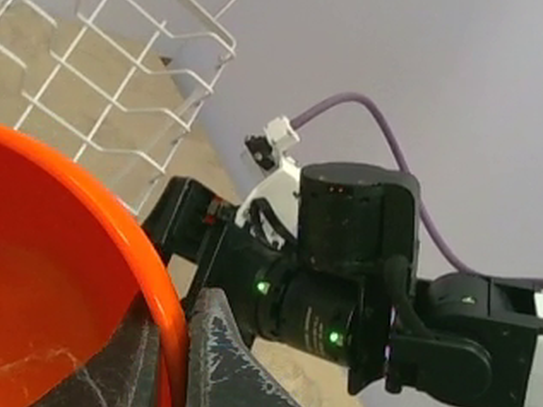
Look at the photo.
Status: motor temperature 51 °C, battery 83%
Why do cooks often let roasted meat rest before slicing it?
Resting helps the meat keep more of its juices when it is cut.
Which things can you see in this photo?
An orange bowl, a white wire rack, a black robot arm with a purple cable, gripper fingers and a beige surface are in view.
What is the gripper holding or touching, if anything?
The rim of an orange bowl
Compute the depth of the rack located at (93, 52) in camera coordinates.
Approx. 31.0 inches
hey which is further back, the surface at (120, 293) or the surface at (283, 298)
The surface at (283, 298)
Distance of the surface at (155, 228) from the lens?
Approx. 17.1 inches
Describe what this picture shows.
Dark gripper fingers are at the rim of an orange bowl, with a white wire rack and a black robot arm behind it.
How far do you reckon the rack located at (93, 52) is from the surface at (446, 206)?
Approx. 17.9 inches
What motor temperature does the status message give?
The motor temperature is 51 °C.
